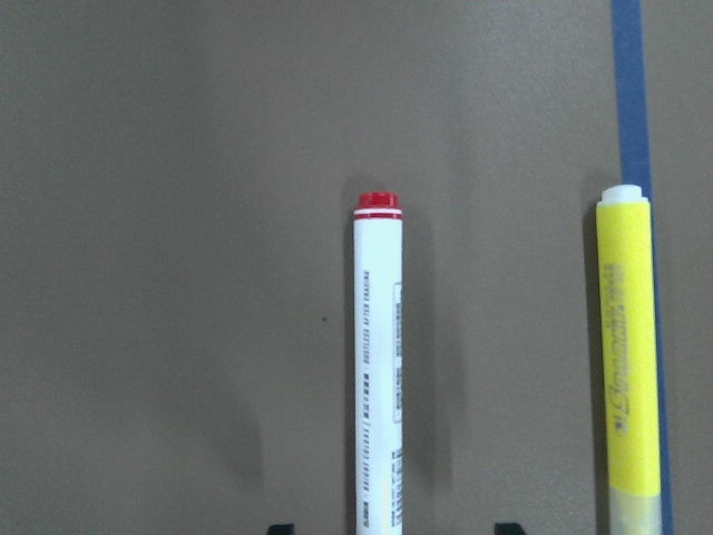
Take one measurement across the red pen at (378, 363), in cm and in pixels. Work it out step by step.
Physical size ≈ 1.5 cm
Opposite edges: (354, 363), (401, 363)
Size in pixels = 401 − 354 = 47 px
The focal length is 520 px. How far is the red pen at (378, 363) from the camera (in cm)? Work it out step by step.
Distance = focal length × physical size / size in pixels = 520 × 1.5 / 47 = 16.6 cm
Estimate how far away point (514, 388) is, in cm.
17.8
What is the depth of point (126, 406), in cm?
17.9
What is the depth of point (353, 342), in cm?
17.8
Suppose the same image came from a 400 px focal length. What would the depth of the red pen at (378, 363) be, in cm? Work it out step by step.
Distance = focal length × physical size / size in pixels = 400 × 1.5 / 47 = 12.8 cm
